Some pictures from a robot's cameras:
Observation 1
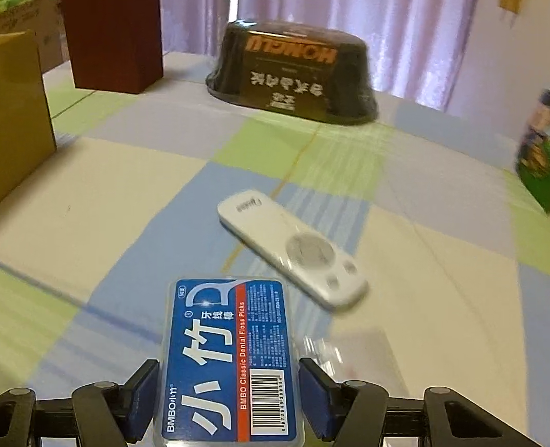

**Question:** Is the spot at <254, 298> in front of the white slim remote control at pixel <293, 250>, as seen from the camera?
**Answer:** Yes.

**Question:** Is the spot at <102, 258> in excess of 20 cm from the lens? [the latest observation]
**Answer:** Yes.

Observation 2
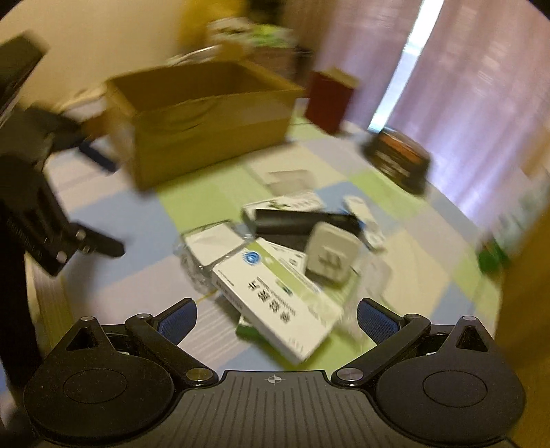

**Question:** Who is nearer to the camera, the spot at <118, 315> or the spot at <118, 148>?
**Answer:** The spot at <118, 315>.

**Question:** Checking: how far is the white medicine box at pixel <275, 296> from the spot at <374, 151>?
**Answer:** ~49.1 cm.

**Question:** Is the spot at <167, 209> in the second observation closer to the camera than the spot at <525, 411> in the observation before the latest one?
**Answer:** No.

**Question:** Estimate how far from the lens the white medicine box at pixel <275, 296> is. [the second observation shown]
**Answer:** ~23.7 cm.

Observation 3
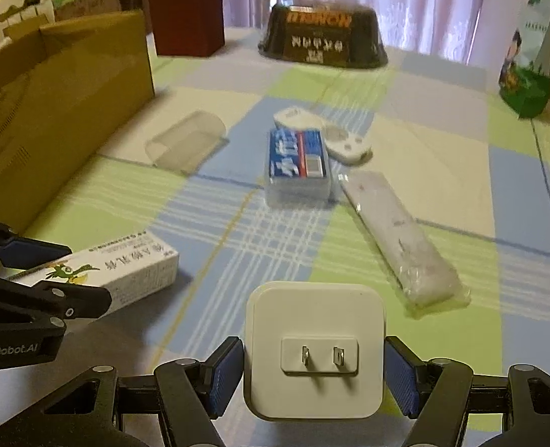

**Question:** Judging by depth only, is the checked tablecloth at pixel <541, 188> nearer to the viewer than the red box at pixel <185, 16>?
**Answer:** Yes.

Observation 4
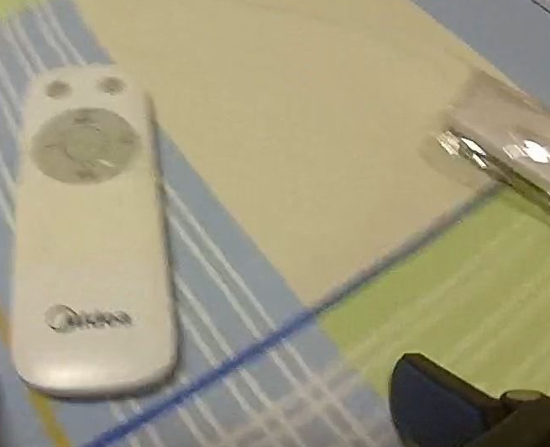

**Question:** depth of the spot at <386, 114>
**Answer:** ~22.7 cm.

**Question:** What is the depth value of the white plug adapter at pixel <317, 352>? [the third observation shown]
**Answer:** ~12.7 cm.

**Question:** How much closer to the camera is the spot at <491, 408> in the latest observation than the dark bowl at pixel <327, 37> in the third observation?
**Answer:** 42.0 cm.

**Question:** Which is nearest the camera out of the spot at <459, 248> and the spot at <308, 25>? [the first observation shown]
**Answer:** The spot at <459, 248>.

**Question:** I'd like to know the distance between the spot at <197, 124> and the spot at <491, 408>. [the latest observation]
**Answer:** ~14.2 cm.

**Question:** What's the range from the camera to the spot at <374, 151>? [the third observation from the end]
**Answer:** ~56.9 cm.

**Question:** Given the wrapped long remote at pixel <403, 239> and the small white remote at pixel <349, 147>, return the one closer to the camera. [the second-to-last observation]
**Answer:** The wrapped long remote.

